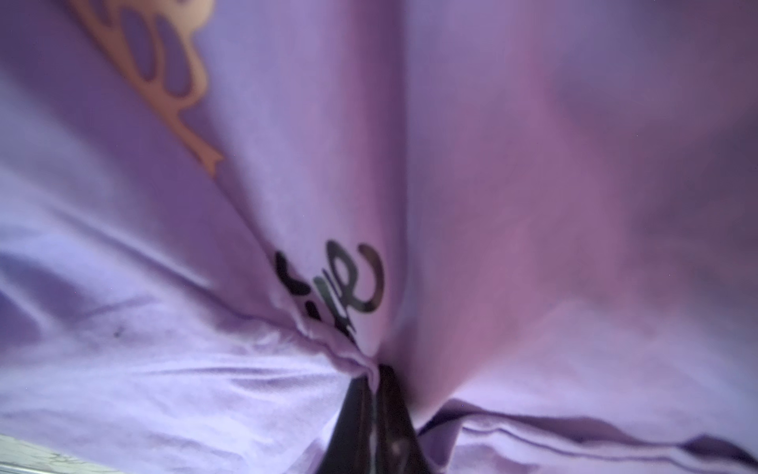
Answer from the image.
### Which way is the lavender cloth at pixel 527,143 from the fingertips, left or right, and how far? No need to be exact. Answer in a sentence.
Measured sideways from the fingers, the position of the lavender cloth at pixel 527,143 is 4 cm right.

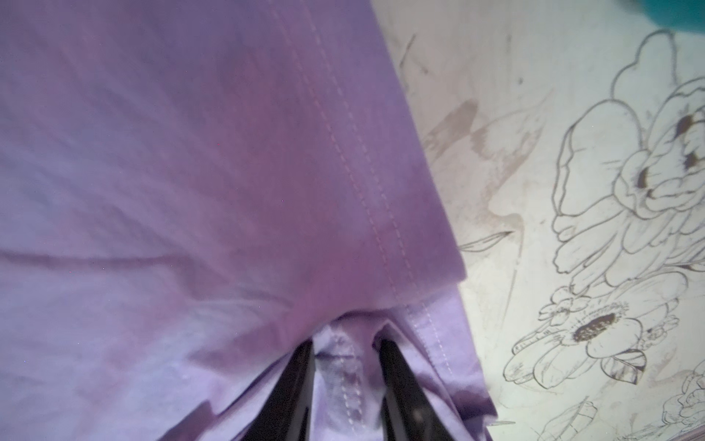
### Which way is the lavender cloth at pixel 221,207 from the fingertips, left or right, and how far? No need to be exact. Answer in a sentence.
Measured sideways from the fingers, the position of the lavender cloth at pixel 221,207 is 4 cm left.

